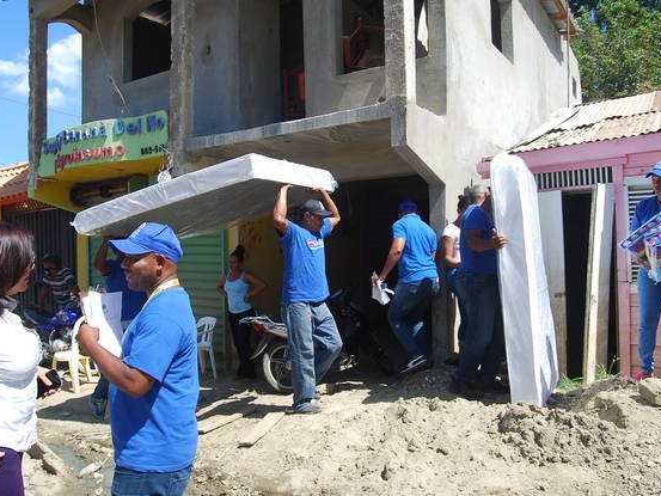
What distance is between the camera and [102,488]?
4453 mm

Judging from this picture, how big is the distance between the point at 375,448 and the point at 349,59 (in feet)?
17.1

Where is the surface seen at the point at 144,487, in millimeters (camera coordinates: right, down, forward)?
(-690, 884, 2218)

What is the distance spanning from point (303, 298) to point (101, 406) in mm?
2289

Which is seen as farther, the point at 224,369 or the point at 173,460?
the point at 224,369

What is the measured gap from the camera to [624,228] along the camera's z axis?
5.91 m

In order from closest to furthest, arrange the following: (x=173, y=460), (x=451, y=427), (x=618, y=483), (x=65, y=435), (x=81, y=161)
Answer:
(x=173, y=460)
(x=618, y=483)
(x=451, y=427)
(x=65, y=435)
(x=81, y=161)

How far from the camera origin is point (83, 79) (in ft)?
33.6

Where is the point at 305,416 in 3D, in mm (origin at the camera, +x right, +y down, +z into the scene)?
(-219, 1467, 5247)

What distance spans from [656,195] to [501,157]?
1.24 meters

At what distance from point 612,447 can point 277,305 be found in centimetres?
522

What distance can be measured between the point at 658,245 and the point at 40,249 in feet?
35.7

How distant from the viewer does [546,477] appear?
3.73 meters

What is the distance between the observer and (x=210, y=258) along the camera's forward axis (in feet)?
27.3

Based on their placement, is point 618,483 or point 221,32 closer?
point 618,483

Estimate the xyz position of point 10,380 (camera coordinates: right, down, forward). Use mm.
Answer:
(-1146, 475, 2137)

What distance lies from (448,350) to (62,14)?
8065mm

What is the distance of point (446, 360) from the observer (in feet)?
20.3

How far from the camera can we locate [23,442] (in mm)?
2182

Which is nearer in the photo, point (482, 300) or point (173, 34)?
point (482, 300)

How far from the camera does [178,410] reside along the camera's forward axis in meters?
2.31

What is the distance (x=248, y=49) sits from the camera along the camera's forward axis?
27.1 feet

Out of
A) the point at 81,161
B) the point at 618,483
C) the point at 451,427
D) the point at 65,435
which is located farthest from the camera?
the point at 81,161
